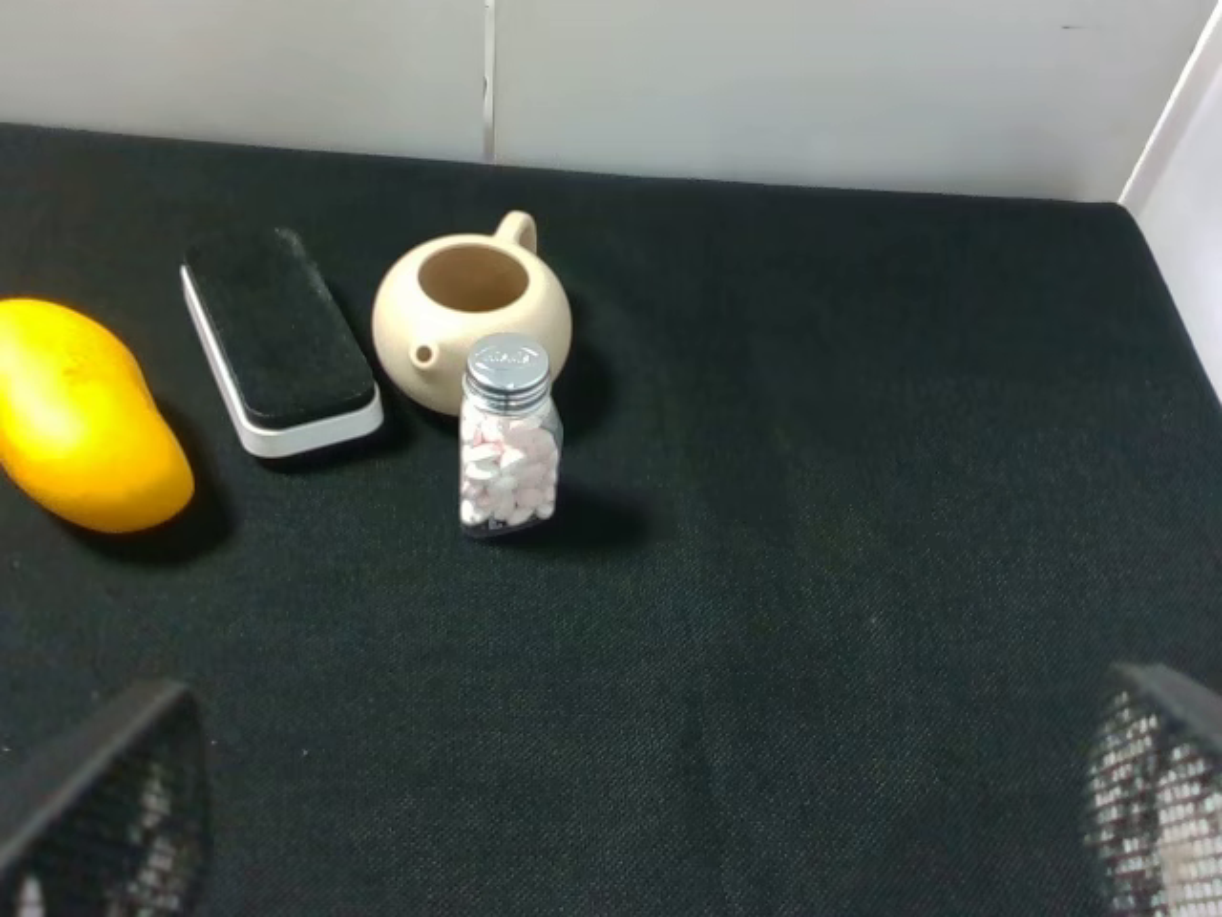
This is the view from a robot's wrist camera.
- What width must the gripper clear to close on the small bottle? Give it in inches.
- ~1.6 in.
